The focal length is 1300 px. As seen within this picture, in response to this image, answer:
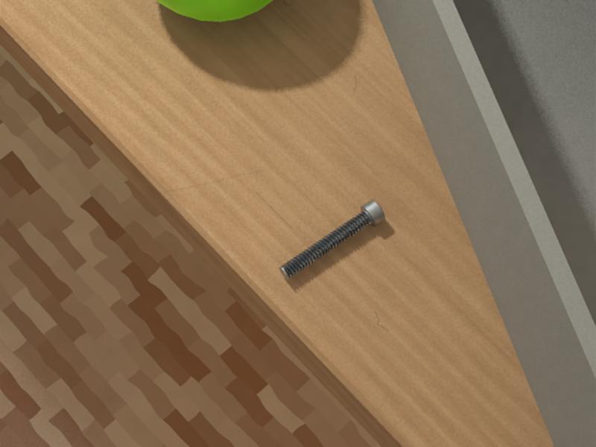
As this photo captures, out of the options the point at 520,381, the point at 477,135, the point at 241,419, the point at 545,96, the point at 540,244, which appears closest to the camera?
the point at 540,244

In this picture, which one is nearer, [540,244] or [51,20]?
[540,244]

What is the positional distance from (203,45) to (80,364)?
2.388ft

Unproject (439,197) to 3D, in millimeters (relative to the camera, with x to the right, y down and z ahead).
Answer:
(54, -10, 492)

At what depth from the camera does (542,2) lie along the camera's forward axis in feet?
1.718

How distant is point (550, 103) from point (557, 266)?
12.2cm

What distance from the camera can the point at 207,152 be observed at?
0.501m

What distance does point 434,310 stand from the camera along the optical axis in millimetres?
474

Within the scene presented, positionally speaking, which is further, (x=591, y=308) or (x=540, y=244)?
(x=591, y=308)

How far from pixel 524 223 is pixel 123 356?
32.93 inches

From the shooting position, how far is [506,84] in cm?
50.8

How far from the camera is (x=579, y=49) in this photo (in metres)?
0.515

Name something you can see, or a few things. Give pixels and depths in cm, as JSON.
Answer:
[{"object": "bolt", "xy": [334, 238], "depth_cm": 47.8}]

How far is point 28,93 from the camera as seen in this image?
1318 millimetres

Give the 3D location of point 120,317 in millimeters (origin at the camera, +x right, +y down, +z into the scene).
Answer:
(-166, 88, 1219)

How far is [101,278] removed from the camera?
123.5 cm

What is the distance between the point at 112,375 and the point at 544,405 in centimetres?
79.3

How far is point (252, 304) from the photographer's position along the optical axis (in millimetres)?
496
